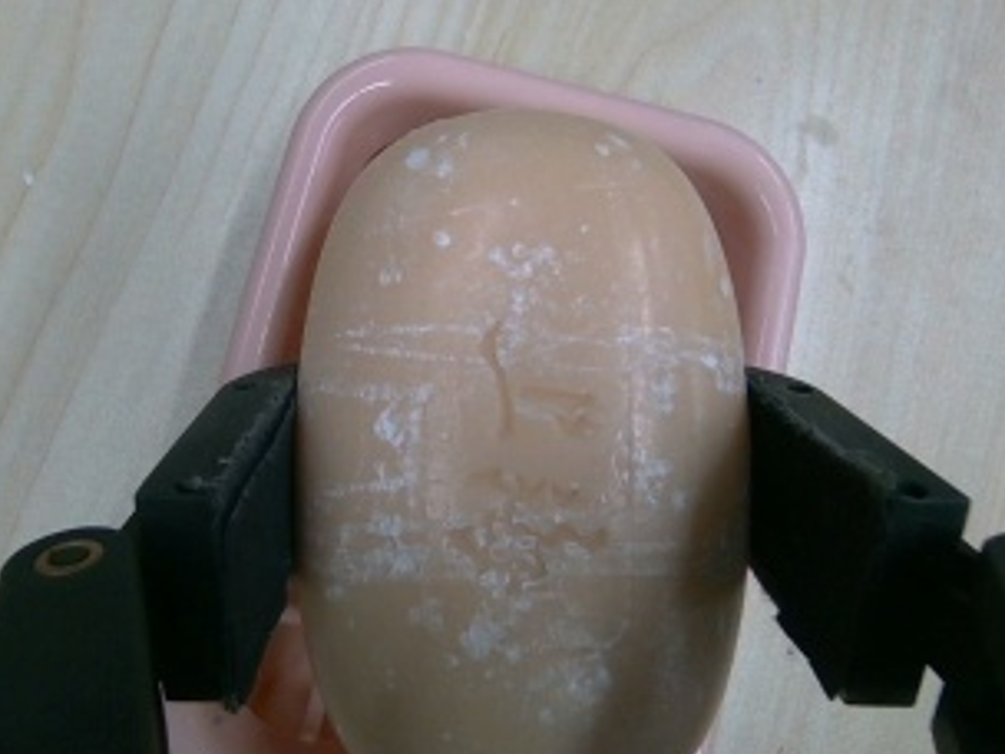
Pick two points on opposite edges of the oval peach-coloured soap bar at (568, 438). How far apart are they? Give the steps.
Real size: about 5.2 cm
Opposite edges: (299, 438), (745, 438)
Apparent size = 745 - 299 = 446 px
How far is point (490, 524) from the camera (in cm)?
7.4
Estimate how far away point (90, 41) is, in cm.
14.7
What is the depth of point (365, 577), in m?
0.076
